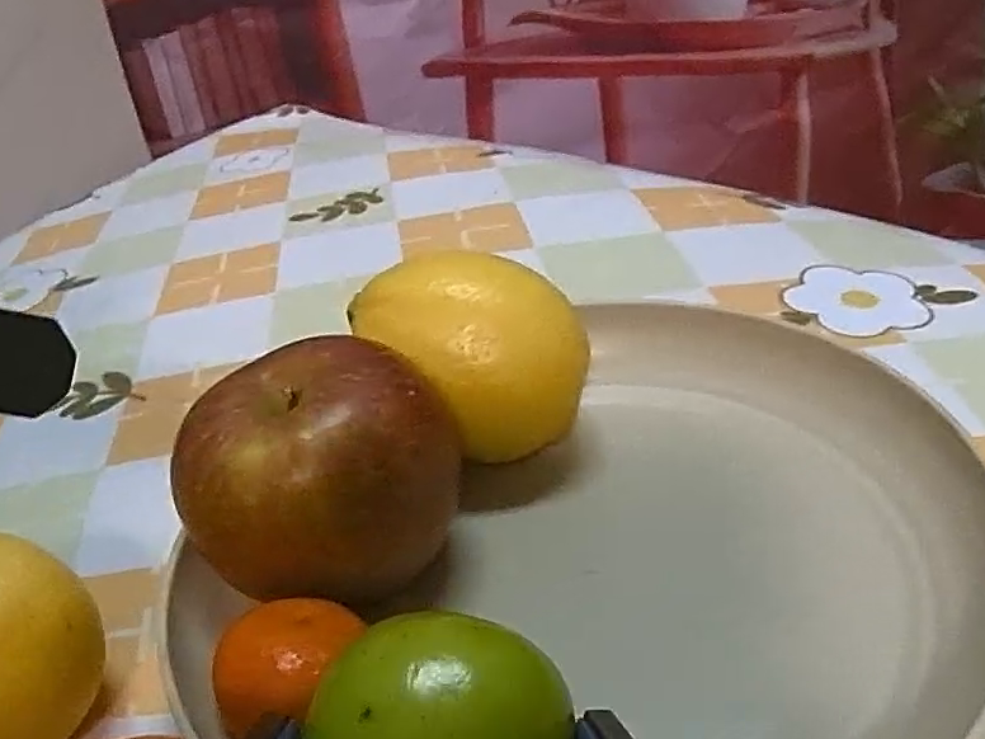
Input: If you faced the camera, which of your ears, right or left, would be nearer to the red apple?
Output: right
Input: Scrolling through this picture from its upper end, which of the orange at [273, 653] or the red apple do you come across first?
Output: the red apple
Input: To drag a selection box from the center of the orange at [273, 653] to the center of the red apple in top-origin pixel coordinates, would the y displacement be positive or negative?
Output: negative
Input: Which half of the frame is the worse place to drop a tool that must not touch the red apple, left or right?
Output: left
